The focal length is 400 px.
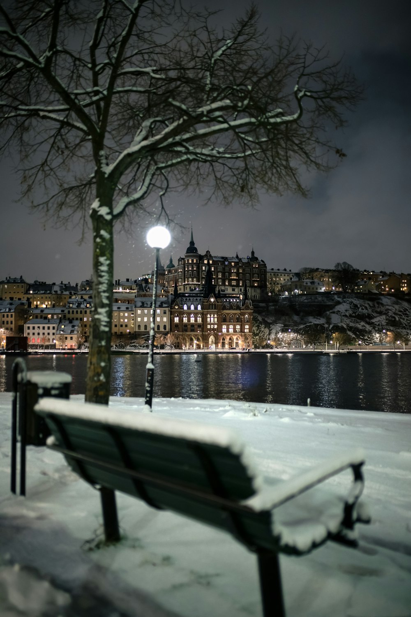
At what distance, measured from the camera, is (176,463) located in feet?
6.84

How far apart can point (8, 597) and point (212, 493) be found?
156 cm

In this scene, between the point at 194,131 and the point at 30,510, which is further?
the point at 194,131

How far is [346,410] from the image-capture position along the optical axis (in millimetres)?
12281

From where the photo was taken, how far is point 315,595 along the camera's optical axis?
246cm

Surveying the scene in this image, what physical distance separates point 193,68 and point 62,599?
293 inches

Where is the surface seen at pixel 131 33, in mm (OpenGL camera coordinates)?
(-1236, 4579, -6684)

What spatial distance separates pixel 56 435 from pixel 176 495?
1161 millimetres

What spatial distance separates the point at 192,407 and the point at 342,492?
7.30 metres

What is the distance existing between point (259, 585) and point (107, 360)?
394 cm

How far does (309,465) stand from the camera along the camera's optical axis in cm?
497

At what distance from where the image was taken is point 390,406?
29672mm

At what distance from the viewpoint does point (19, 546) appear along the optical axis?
9.89 ft

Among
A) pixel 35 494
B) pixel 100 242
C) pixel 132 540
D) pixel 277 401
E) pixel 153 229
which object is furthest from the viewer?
pixel 277 401

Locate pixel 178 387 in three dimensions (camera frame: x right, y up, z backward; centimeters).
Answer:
(-265, -786, -4006)

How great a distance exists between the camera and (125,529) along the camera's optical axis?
333 centimetres

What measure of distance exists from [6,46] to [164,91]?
2.58 meters

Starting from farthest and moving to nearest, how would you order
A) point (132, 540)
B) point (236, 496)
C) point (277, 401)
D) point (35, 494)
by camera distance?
point (277, 401)
point (35, 494)
point (132, 540)
point (236, 496)

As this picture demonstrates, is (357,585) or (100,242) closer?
(357,585)

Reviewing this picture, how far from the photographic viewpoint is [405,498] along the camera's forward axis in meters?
4.10

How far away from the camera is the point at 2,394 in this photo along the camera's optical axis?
14.5 meters

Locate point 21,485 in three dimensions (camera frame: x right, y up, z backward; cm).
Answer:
(-169, -163, -369)

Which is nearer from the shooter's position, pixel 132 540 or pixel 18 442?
pixel 132 540
